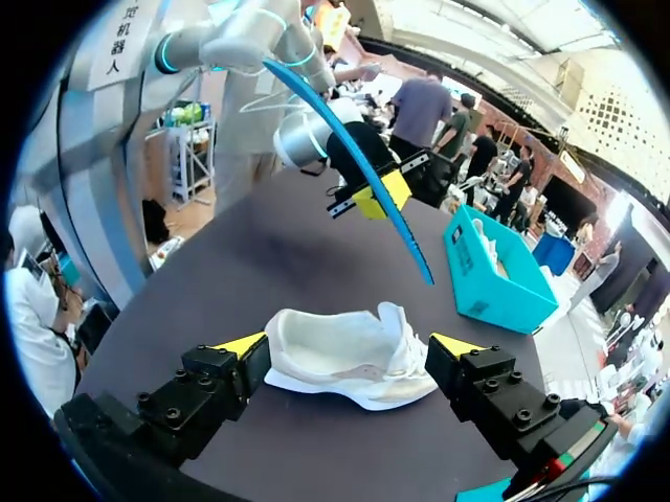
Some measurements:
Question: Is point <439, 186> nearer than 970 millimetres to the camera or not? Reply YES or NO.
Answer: NO

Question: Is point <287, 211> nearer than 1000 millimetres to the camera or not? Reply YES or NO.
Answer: YES

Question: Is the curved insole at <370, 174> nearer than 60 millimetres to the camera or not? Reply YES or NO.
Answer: NO

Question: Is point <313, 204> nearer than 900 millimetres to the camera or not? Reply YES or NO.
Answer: YES

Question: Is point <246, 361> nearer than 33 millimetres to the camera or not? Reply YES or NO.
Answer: NO

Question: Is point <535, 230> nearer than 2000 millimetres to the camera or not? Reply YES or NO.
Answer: NO

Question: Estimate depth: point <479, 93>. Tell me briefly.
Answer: Depth: 4409 millimetres.

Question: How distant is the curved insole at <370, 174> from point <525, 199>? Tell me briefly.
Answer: Just about 4981 millimetres.

